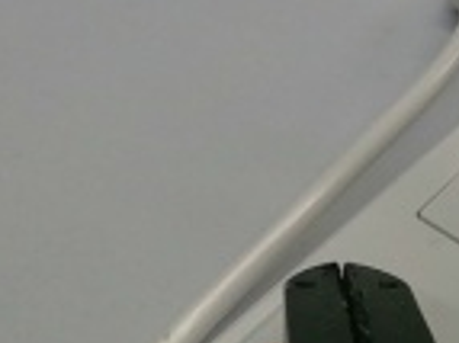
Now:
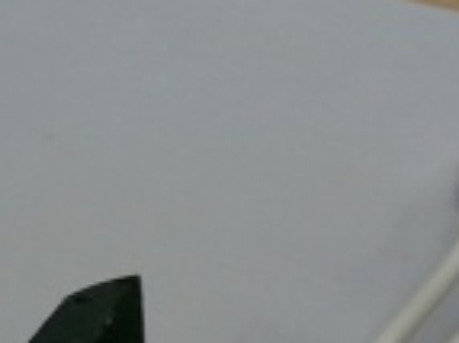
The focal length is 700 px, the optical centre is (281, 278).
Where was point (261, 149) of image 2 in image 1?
out of view
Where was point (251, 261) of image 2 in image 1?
[206, 77]
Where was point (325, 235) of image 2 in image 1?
[292, 52]
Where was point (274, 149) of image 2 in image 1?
out of view
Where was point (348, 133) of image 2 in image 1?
out of view
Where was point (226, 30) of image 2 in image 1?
out of view
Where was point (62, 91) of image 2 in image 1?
out of view
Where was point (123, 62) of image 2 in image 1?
out of view
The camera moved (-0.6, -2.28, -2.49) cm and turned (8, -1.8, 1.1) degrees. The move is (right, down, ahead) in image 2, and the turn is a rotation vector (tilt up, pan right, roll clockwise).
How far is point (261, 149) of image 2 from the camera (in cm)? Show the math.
Match in image 1: out of view, so can't triangulate
Depth by eye ≈ 27.1 cm
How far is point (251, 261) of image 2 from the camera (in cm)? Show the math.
Match in image 1: (206, 77)
Lens distortion: small
Corrected for the turn = (206, 77) rotated by (-8, 1.8, -1.1) degrees = (227, 181)
Disparity in y = 181 - 261 = -80 px
Pixels from centre = 181 - 278 = -97 px
Depth = (focal length * move down - pixels from centre * move ahead) / disparity = (700 * (-2.28) - (-97) * (-2.49)) / (-80) = (-1596 - 241.53) / (-80) = -1837.53 / (-80) = 23.0 cm
